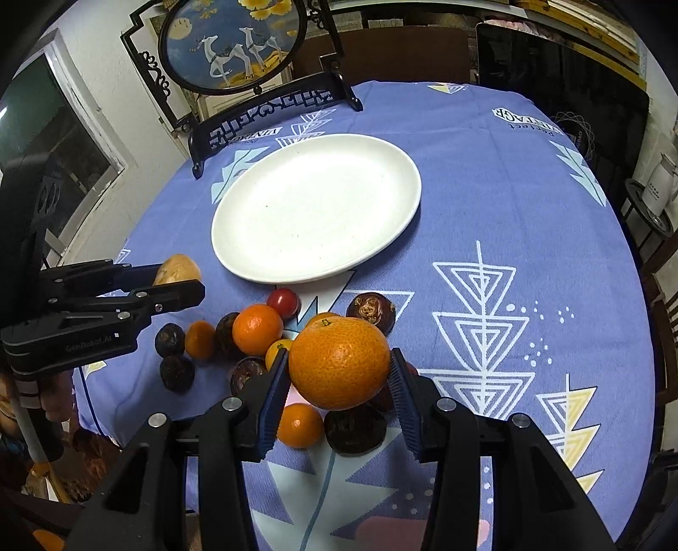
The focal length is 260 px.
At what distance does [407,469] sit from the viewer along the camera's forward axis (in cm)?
15.5

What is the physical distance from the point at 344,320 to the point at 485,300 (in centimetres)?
16.0

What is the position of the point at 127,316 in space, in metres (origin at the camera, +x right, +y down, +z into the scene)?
(-0.100, 0.013, 0.092)

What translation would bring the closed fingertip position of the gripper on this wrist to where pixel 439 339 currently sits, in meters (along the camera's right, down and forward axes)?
(0.081, 0.006, 0.073)

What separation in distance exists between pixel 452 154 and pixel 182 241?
429 mm

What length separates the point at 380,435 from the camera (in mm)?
162

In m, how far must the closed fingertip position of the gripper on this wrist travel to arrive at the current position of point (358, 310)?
0.09

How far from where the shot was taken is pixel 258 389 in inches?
3.34

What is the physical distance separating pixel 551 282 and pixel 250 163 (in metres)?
0.49

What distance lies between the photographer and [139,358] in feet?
0.85

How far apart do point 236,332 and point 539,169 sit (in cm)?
42.9

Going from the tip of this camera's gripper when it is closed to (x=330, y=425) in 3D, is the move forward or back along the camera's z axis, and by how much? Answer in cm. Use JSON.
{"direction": "forward", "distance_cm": 4.3}

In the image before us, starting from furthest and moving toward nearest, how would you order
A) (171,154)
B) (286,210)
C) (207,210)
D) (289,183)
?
(171,154) > (207,210) > (289,183) > (286,210)

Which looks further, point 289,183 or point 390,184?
point 289,183

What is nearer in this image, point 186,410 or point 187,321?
point 186,410

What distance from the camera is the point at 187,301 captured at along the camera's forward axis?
14.8 cm

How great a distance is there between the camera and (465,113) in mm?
369

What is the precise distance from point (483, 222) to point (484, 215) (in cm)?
1.3

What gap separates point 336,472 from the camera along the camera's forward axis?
16.4 cm

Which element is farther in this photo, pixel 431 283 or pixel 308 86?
pixel 308 86

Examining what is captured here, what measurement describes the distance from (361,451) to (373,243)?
0.18 meters

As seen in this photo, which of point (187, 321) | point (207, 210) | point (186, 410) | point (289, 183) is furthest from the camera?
point (207, 210)

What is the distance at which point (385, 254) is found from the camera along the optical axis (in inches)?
10.15

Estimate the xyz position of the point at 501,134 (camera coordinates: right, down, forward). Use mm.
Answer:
(267, -254, 316)

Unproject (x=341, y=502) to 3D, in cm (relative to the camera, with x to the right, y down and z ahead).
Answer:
(0.1, 16.1, 14.8)

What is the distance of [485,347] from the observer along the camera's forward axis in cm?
18.8

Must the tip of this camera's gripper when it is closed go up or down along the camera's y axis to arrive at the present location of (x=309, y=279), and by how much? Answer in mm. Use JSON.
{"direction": "up", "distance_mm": 44}
